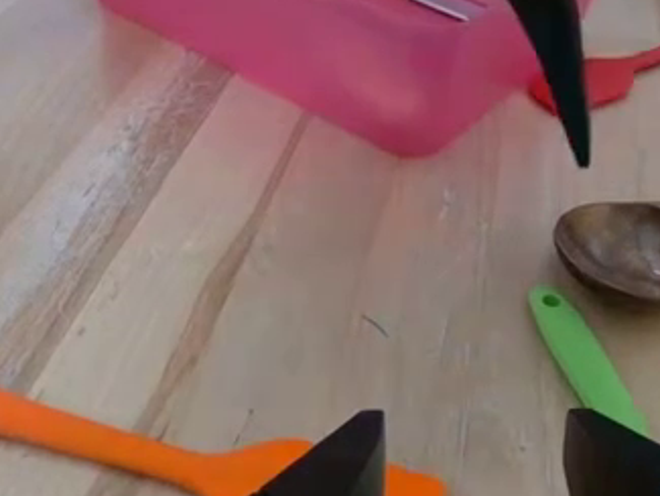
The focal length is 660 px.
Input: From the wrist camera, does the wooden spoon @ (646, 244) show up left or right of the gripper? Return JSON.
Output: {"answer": "right"}
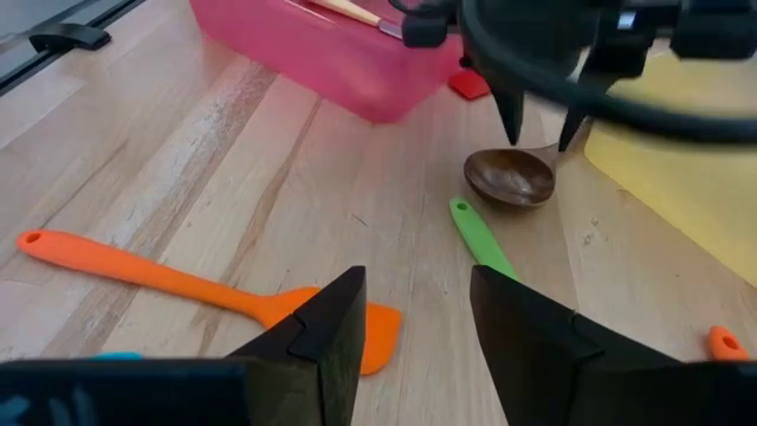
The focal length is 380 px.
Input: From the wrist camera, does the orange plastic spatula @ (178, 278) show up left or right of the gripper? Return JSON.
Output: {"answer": "left"}
